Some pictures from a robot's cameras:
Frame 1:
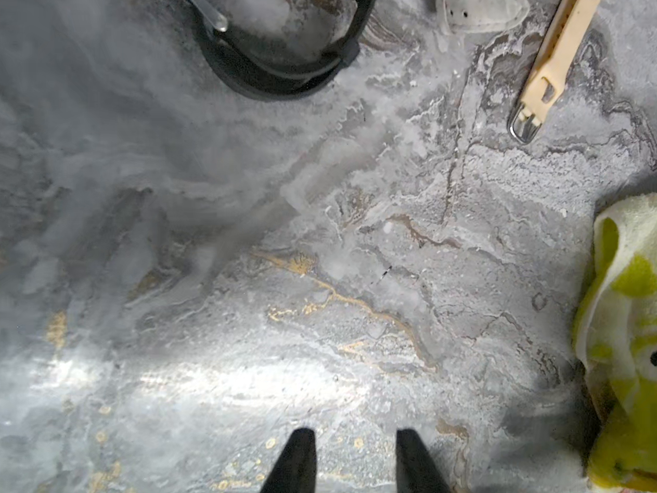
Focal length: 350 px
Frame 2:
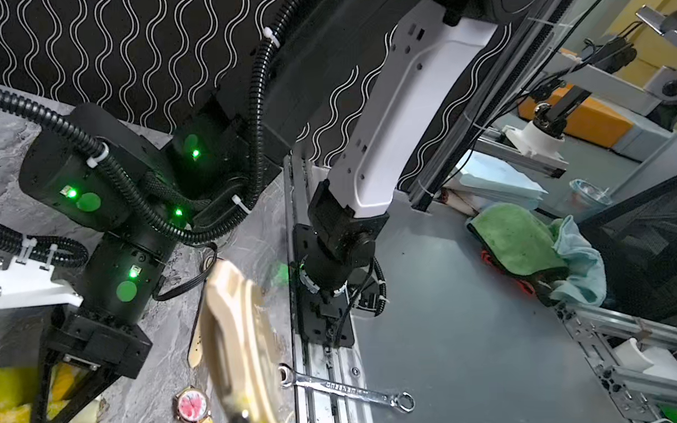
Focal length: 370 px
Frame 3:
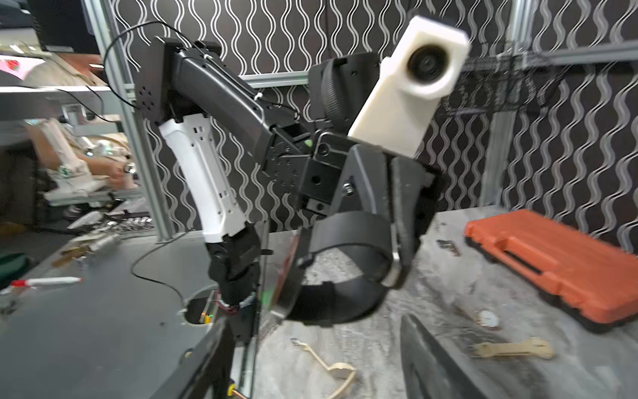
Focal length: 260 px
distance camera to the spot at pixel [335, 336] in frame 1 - 0.16 meters
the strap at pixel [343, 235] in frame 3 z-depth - 0.11 meters
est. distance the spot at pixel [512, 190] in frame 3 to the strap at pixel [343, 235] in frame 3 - 0.91 meters
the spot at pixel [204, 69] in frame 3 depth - 0.32 meters
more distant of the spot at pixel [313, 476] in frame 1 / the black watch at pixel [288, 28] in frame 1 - the black watch at pixel [288, 28] in frame 1
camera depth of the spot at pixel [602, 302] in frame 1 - 0.22 meters
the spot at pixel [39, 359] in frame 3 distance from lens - 0.44 meters
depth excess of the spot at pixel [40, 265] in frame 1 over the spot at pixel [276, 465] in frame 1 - 0.04 meters
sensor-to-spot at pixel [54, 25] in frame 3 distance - 0.59 meters
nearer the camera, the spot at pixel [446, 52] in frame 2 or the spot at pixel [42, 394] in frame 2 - the spot at pixel [42, 394] in frame 2
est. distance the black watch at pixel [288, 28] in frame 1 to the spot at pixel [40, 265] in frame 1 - 0.11 meters
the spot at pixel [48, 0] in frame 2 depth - 0.54 meters
